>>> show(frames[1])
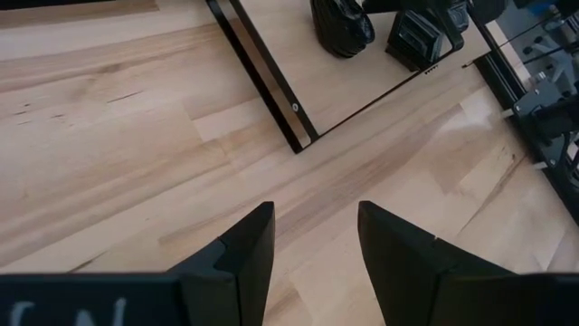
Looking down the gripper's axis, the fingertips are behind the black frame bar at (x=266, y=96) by 0.215 m.
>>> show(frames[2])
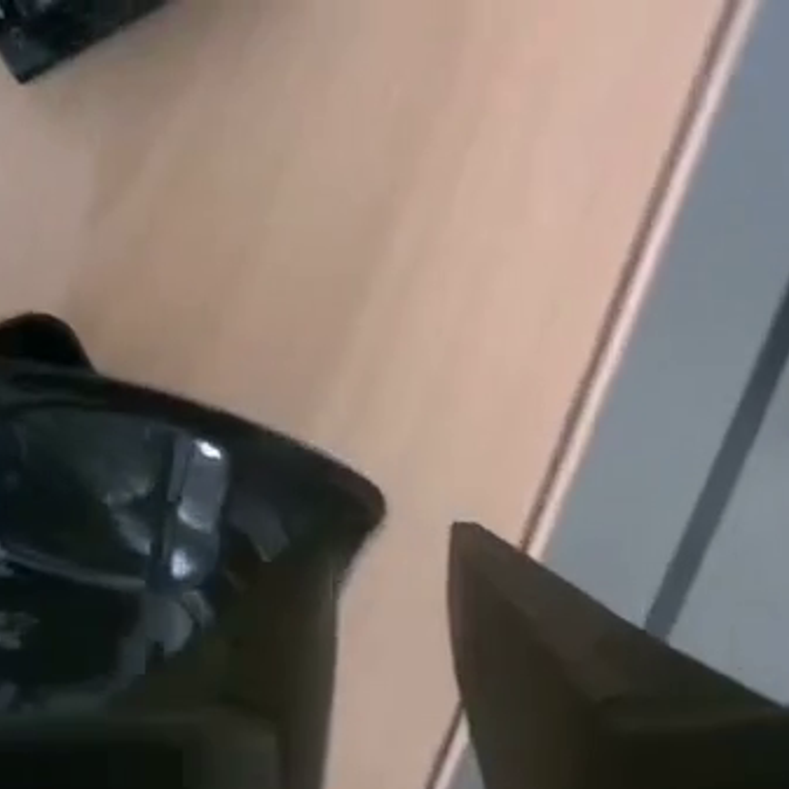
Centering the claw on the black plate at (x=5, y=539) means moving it 0.057 m left and 0.003 m up.
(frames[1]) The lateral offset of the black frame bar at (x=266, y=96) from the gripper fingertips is 0.037 m left.
